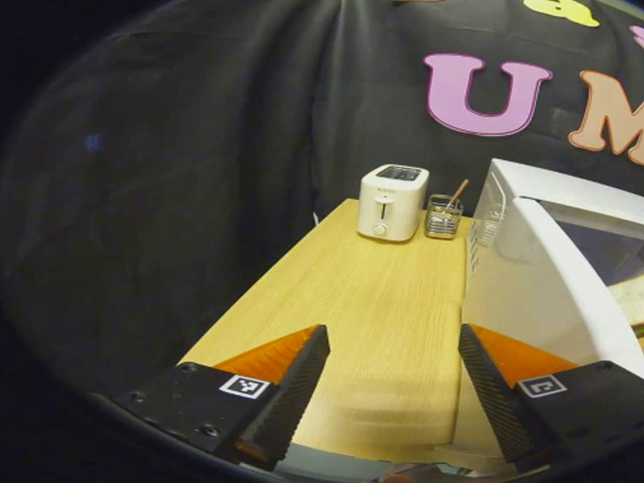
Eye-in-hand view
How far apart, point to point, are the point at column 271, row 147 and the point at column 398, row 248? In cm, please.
39.2 centimetres.
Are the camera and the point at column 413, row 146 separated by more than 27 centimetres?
Yes.
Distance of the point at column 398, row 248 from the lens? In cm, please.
54.0 centimetres.
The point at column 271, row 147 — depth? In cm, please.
60.2 centimetres.
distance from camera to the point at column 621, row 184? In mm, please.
352 millimetres.
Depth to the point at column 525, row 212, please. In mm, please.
208 millimetres.
